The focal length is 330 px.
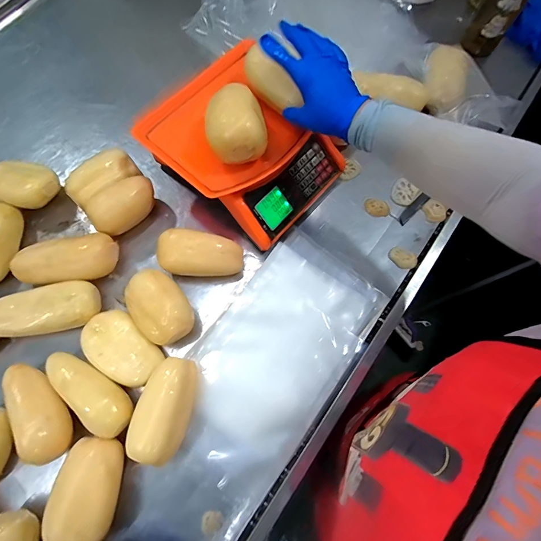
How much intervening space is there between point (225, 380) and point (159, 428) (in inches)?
4.77

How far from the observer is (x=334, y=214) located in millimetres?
640

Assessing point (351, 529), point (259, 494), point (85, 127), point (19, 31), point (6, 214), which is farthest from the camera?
point (19, 31)

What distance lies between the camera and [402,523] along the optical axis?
0.754ft

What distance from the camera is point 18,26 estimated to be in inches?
30.20

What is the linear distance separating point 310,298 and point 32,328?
1.447 ft

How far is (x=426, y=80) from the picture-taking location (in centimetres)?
66.6

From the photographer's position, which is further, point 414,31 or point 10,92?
point 414,31

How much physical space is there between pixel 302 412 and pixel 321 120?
43.2 cm

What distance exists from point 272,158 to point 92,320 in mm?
384

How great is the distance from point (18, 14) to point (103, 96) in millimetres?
312

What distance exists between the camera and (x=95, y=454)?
0.45 meters

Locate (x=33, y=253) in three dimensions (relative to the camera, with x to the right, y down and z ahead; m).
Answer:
(-0.379, -0.027, 0.527)

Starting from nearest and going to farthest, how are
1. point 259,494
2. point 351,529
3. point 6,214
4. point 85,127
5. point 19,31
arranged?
point 351,529 → point 259,494 → point 6,214 → point 85,127 → point 19,31

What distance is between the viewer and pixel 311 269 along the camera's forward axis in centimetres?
59.6

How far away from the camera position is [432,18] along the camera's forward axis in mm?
807

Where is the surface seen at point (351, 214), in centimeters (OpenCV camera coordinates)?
(15.5, -10.6, 64.4)

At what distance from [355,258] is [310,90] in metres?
0.28

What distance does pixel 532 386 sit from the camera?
0.730 feet

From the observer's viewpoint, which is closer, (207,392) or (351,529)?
(351,529)

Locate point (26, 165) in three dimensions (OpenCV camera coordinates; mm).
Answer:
(-422, -181, 575)

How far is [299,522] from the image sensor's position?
114.7 cm

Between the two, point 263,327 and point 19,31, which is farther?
point 19,31
